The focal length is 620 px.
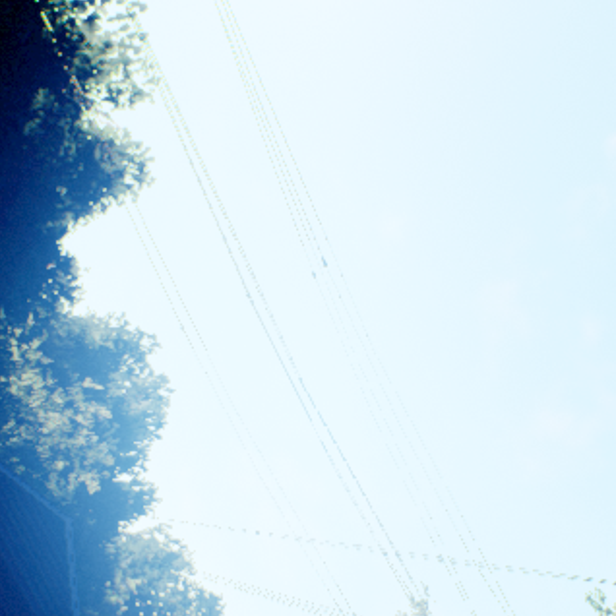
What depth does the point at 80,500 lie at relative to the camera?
227ft

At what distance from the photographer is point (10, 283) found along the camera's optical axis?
59.5 m

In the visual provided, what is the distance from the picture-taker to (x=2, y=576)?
21926 millimetres

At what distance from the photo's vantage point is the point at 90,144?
64609 mm

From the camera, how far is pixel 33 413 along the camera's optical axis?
5112 centimetres

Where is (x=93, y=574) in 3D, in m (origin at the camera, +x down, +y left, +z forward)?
(29.05, 23.11, 62.98)

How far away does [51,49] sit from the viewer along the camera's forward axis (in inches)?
2109

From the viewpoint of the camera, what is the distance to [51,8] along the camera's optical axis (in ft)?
176

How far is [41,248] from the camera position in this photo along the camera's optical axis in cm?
5890

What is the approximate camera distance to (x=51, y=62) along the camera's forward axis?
52812mm
